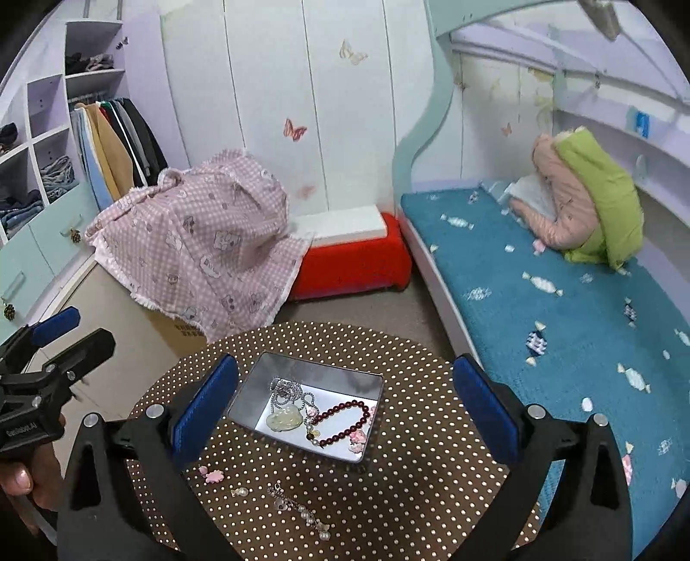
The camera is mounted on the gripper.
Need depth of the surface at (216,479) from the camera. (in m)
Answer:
About 0.217 metres from the camera.
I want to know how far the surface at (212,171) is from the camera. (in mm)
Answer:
The depth is 934 millimetres.
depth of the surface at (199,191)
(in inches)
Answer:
About 31.0 inches from the camera.
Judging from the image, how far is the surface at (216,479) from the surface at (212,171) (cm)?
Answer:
106.4 centimetres
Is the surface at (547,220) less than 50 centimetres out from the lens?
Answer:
no
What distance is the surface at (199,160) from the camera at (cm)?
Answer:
The surface at (199,160) sits about 120.9 centimetres away.
